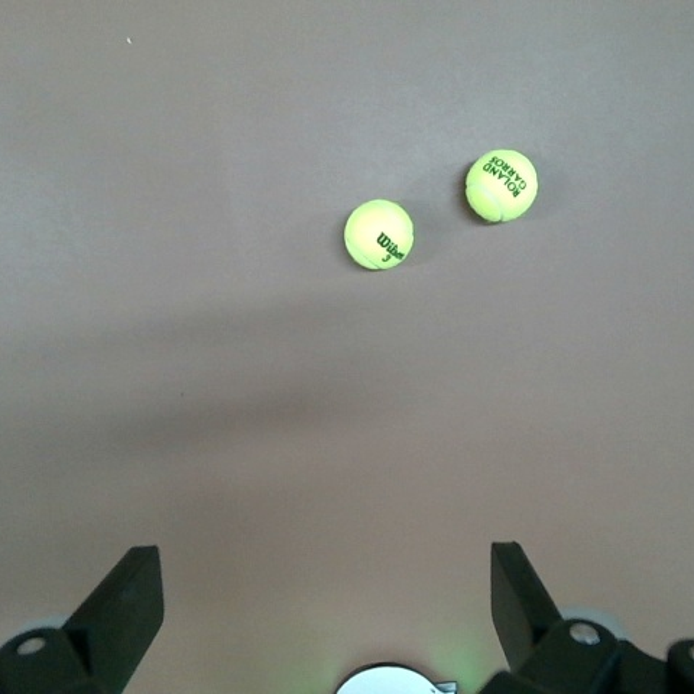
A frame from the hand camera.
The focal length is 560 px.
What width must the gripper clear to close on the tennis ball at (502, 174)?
0.066 metres
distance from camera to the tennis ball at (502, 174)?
0.517 metres
